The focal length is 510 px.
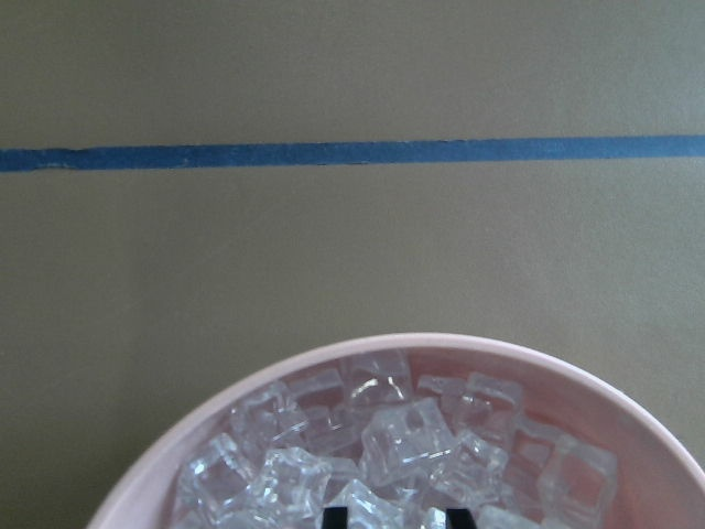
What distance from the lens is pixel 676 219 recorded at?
242 millimetres

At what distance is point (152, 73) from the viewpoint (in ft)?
0.736

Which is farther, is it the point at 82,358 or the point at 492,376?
the point at 82,358

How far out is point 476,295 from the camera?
9.29 inches

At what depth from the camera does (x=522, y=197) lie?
23.7cm

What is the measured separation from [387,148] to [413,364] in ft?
0.333

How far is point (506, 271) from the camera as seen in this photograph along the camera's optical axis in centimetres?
23.7

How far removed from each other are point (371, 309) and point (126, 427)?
121 millimetres

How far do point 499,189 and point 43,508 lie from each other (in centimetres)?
25.0

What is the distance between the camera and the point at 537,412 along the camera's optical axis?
190 millimetres

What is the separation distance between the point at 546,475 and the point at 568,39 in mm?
191

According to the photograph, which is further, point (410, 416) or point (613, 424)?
point (410, 416)

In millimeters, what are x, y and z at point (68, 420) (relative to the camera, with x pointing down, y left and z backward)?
(70, 126, -225)

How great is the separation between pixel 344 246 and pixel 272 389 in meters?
0.079

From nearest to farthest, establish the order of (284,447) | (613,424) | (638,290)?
(613,424) → (284,447) → (638,290)

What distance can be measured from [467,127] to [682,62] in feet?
0.358

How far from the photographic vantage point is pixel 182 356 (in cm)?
22.8

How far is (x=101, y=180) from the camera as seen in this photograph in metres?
0.224

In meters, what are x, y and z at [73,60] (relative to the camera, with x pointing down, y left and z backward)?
(-0.089, 0.123, -0.222)

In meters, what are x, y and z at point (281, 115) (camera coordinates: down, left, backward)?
(-0.066, 0.032, -0.228)

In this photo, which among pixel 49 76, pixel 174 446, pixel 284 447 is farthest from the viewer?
pixel 49 76

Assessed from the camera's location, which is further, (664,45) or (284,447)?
(664,45)

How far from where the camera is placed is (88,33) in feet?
0.729
